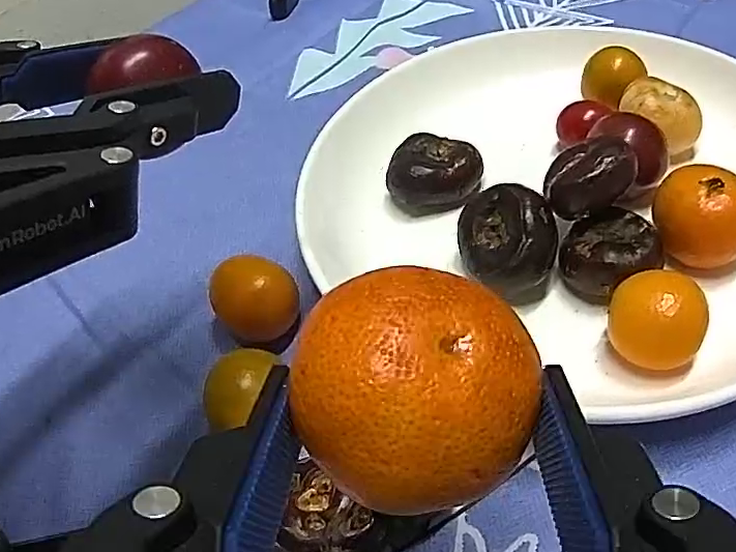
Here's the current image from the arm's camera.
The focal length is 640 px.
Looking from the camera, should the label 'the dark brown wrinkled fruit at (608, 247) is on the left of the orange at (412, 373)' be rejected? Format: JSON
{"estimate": "yes"}
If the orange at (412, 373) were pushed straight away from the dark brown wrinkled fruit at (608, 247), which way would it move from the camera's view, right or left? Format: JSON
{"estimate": "left"}
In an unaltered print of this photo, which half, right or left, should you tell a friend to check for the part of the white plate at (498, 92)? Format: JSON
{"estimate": "right"}
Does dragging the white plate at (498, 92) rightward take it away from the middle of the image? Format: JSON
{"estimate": "yes"}
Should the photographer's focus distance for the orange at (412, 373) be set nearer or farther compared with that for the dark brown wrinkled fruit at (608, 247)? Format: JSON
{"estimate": "nearer"}
